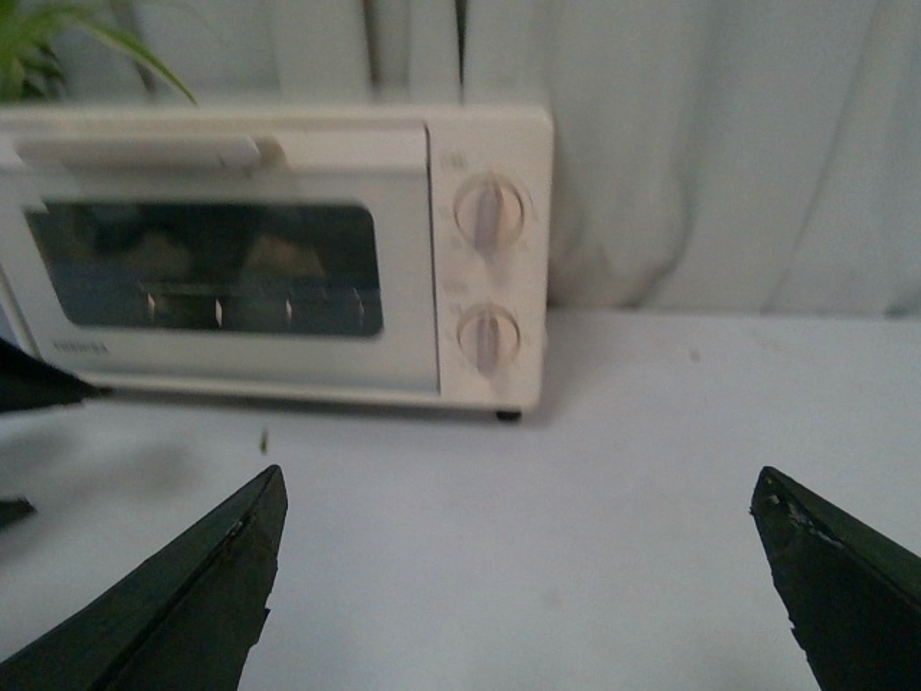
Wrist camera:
### Relative to the TCP, is the handle near (138, 147) off to the right?
No.

### Is the handle near (138, 147) still farther away than 6 in along the line the tool tip is pointing?
Yes.

### From the fingertips, how far forward (along the gripper axis) is the knobs near (491, 215)? Reply in plain English.
Looking down the gripper's axis, the fingertips are behind the knobs near (491, 215) by 9 in.

